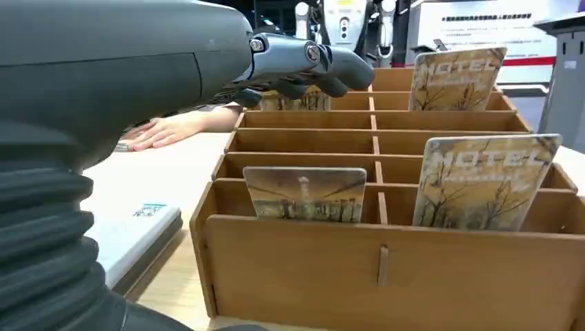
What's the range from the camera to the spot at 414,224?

15 cm

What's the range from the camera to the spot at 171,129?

56 cm

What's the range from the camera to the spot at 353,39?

161 cm

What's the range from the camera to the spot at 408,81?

23 cm

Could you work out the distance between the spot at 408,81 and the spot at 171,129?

46 cm

